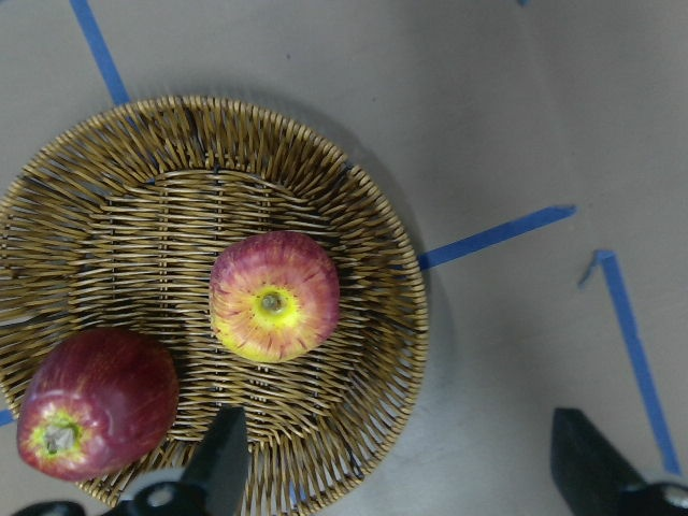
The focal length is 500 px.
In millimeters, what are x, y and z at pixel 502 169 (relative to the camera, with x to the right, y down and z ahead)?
(90, -51, 293)

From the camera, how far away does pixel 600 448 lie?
0.395ft

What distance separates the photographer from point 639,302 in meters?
0.307

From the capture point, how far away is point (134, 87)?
284 millimetres

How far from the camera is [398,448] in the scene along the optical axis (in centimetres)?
32.8

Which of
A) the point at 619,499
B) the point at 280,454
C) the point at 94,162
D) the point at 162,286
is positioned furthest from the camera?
the point at 280,454

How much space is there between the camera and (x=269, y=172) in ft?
0.932

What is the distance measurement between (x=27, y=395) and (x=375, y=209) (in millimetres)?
200

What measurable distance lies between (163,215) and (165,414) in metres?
0.112

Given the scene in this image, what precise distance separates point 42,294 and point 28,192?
0.063 m

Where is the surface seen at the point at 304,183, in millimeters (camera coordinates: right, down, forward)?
(-25, -41, 280)

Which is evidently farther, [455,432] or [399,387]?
[455,432]

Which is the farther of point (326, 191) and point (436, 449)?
point (436, 449)

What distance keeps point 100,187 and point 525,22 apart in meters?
0.256

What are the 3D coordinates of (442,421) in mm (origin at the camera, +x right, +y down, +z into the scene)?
(61, 108, 324)

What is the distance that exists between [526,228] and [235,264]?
6.82 inches

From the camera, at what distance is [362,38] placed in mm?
279

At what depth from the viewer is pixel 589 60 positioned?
0.281 meters

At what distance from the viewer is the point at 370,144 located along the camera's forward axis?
290 mm

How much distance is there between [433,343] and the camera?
12.36 inches

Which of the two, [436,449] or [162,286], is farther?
[436,449]

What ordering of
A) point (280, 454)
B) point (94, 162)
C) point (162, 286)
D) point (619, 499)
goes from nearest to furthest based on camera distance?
point (619, 499) < point (94, 162) < point (162, 286) < point (280, 454)

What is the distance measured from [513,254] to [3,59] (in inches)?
12.48
